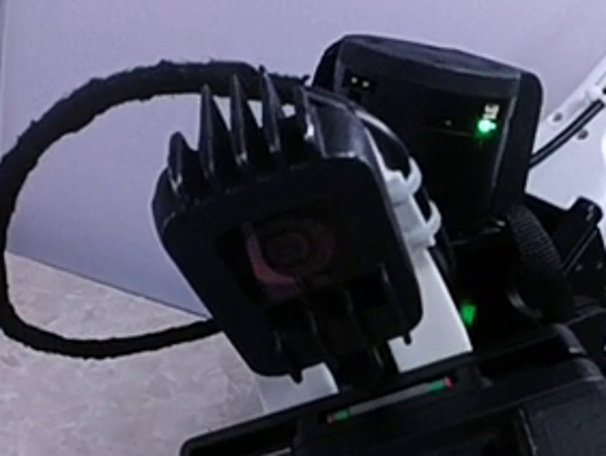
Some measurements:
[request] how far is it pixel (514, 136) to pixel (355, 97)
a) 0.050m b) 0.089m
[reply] a
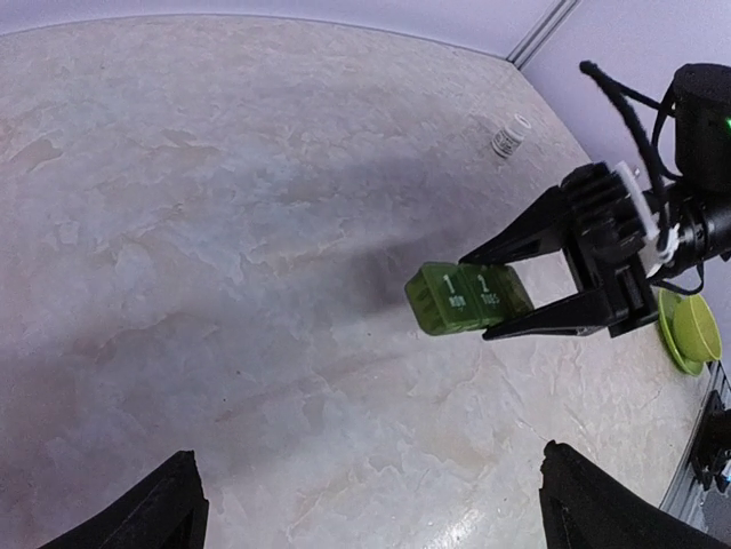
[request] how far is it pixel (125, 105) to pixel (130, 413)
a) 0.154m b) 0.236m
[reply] b
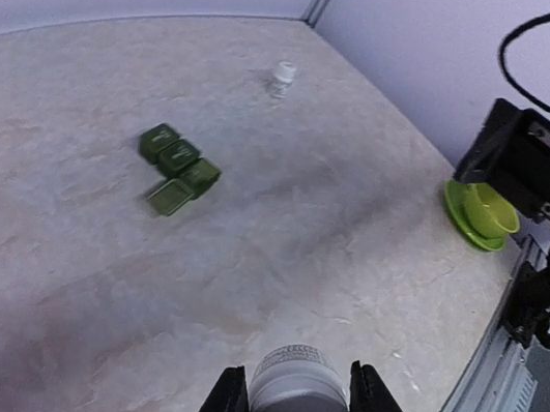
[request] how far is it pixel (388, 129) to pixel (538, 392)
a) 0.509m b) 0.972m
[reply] a
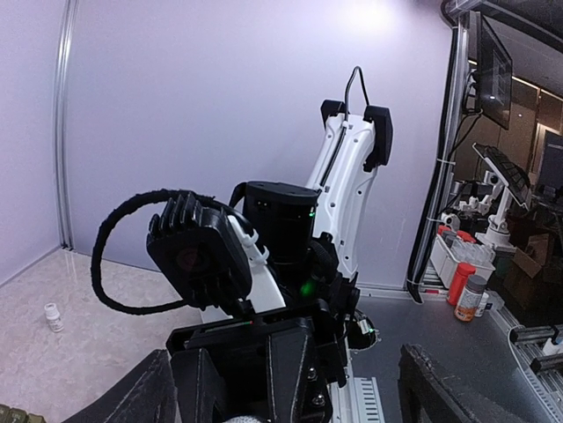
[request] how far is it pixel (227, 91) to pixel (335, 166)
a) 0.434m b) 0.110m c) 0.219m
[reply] a
